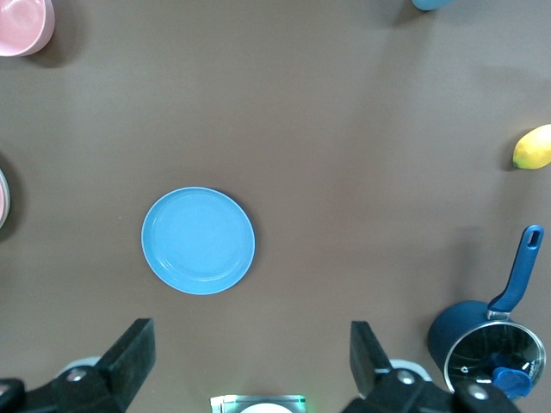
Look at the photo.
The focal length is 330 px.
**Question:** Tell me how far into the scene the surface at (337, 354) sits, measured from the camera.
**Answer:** ~0.658 m

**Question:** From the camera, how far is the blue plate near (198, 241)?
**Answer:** ~0.600 m

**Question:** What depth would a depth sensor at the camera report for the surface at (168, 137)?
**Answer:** ~0.566 m

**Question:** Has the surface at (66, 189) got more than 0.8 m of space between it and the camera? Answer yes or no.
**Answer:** No

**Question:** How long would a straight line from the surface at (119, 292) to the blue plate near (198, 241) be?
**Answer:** ~0.191 m

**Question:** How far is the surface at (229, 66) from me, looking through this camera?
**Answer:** ~0.541 m

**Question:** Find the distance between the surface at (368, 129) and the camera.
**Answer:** ~0.563 m

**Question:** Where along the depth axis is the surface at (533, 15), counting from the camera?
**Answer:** ~0.524 m

